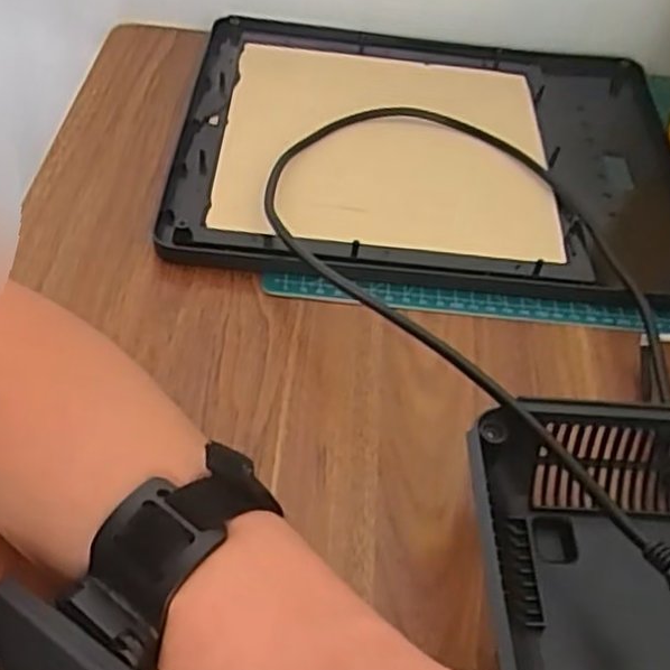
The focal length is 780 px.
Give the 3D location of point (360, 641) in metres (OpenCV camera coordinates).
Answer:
(0.008, 0.092, 0.235)

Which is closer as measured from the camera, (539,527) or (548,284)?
(539,527)

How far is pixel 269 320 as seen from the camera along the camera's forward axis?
439 mm

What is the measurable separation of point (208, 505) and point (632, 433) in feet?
0.648

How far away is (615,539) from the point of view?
13.87 inches

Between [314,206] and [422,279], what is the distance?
0.088 metres

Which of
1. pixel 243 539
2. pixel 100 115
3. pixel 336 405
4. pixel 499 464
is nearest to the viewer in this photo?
pixel 243 539

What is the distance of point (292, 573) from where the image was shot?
25.7cm

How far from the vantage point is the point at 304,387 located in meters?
0.412

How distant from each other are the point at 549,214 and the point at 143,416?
30.8 cm

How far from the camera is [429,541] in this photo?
356 mm

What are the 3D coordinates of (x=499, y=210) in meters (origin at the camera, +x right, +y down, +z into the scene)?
(0.102, -0.078, 0.491)

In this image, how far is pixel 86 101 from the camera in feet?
1.842

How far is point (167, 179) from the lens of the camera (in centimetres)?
50.4

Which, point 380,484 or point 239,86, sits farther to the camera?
point 239,86

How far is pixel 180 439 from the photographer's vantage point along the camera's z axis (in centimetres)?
29.0

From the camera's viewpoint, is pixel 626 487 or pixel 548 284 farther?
pixel 548 284

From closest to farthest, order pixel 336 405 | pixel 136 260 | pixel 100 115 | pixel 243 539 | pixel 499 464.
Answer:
pixel 243 539 → pixel 499 464 → pixel 336 405 → pixel 136 260 → pixel 100 115

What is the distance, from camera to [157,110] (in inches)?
21.60

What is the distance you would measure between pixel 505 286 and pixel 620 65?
28.8 cm

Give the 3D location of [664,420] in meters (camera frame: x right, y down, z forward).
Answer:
(0.149, 0.039, 0.354)

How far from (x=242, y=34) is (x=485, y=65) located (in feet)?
0.651

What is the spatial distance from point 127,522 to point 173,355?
6.26 inches
